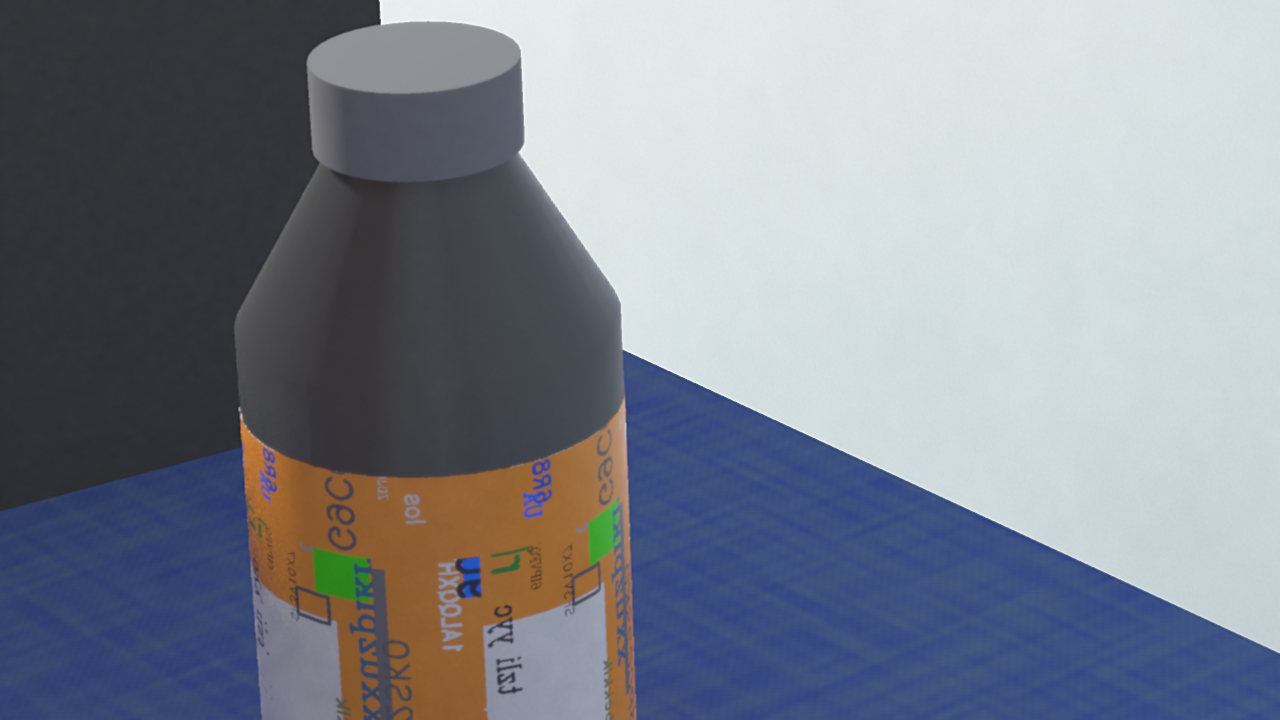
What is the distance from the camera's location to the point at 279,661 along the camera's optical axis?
2.113ft

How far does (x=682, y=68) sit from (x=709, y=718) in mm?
457

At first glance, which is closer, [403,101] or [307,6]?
[403,101]

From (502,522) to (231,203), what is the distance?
189 mm

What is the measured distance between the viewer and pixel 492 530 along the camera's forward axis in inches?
24.55

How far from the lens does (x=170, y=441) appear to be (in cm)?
80.7

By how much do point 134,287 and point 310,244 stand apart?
175 mm

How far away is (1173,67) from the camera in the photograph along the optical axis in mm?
1006

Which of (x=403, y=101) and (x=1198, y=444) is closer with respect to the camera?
(x=403, y=101)

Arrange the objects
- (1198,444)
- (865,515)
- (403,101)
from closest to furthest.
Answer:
(403,101) → (865,515) → (1198,444)

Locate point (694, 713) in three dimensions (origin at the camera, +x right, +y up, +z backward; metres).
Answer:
(0.009, -0.057, -0.715)

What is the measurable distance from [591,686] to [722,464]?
0.16 meters

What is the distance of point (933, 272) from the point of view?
1094mm

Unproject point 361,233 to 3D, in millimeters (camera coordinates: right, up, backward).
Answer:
(-39, 18, -618)

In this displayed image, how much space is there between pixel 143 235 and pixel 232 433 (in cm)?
4.5

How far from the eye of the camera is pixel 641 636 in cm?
74.1

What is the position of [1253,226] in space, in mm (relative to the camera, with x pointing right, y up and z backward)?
(138, 30, -1000)

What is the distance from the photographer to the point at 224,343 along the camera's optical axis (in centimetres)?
80.6

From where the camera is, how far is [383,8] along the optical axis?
1253mm

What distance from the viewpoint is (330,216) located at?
24.46 inches

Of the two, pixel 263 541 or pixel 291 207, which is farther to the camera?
pixel 291 207

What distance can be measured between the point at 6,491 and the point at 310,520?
17.8 centimetres

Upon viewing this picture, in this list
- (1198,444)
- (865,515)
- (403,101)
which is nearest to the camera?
(403,101)
